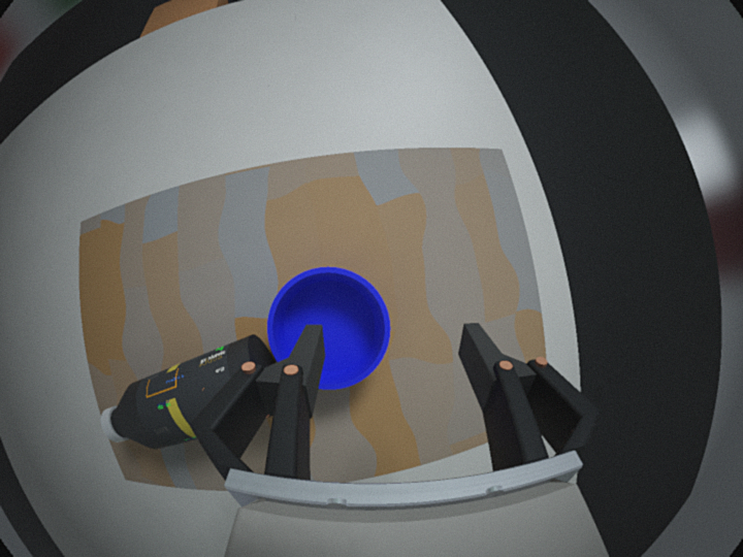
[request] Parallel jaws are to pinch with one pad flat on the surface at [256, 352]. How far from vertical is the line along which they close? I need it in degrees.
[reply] 90
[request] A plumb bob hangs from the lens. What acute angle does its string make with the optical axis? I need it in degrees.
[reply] 10
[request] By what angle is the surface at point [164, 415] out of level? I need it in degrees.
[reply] 1
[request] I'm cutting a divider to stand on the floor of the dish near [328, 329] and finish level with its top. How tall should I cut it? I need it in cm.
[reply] 2
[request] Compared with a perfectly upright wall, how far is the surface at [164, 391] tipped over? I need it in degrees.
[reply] 58
